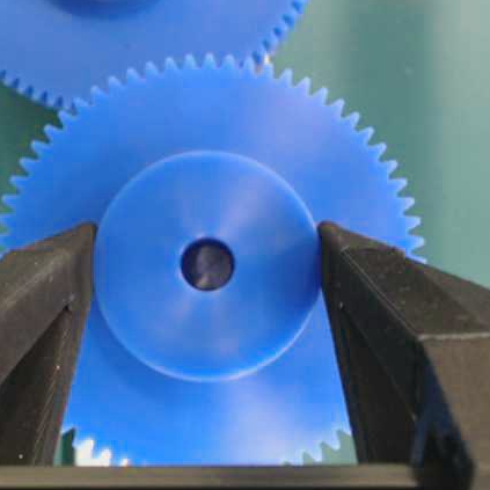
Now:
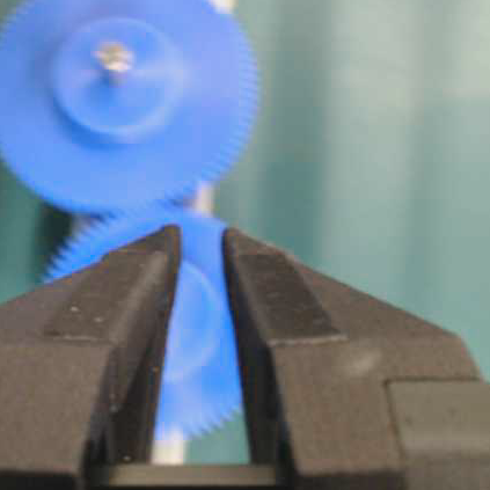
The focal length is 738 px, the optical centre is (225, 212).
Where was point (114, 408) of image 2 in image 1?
on the gripper
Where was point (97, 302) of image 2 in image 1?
on the gripper
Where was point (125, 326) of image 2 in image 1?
on the gripper
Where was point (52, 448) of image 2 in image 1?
on the gripper
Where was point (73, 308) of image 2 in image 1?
on the gripper
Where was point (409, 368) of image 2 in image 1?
on the gripper
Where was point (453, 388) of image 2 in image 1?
on the gripper
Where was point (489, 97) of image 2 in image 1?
out of view
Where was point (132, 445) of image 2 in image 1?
on the gripper
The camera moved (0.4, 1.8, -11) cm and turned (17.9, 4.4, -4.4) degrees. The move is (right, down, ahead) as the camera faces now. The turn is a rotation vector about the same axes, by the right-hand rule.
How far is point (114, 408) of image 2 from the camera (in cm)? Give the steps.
Match in image 1: it moves with the camera, so can't triangulate
Depth ≈ 9.1 cm
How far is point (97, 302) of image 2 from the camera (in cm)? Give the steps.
Match in image 1: it moves with the camera, so can't triangulate
Depth ≈ 10.8 cm
